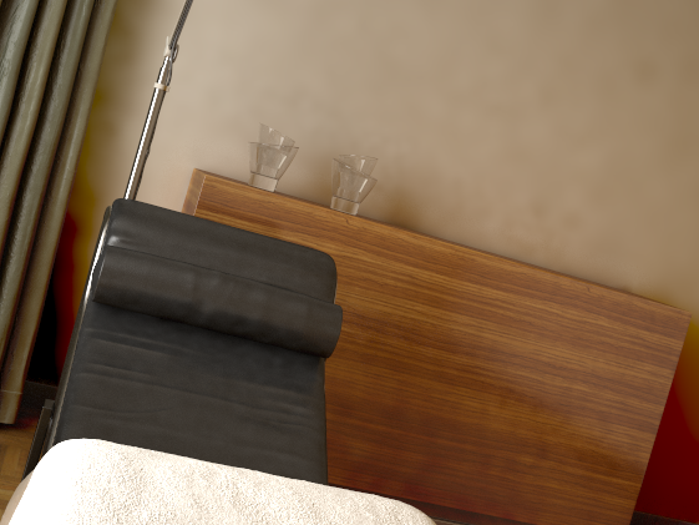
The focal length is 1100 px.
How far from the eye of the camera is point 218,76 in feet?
11.9

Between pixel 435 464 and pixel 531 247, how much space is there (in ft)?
2.99

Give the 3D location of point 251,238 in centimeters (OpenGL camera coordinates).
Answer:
(-24, 6, -275)

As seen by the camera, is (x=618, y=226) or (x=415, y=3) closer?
(x=415, y=3)

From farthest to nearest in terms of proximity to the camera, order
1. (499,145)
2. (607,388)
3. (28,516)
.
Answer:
1. (499,145)
2. (607,388)
3. (28,516)

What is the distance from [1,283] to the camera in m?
3.26

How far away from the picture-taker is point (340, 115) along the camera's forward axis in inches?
147

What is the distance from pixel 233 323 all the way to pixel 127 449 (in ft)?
2.86

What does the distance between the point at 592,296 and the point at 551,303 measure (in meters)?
0.15

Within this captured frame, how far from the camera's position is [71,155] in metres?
3.33

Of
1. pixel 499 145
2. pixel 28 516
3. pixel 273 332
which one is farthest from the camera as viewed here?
pixel 499 145

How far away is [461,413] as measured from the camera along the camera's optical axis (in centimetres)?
349

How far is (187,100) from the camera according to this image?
3620 mm

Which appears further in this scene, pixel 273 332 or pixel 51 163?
pixel 51 163

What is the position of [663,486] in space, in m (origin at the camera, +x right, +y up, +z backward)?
(1.21, -0.87, -4.18)

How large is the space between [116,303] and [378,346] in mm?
1110

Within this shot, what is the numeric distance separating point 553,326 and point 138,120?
4.89 ft

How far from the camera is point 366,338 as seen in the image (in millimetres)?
3392

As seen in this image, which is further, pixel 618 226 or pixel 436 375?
pixel 618 226

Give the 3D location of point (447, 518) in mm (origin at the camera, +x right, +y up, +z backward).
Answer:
(319, -824, -3556)

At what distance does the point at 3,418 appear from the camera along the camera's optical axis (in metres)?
3.36

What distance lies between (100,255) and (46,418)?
1.32ft

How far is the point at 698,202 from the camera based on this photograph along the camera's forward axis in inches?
160
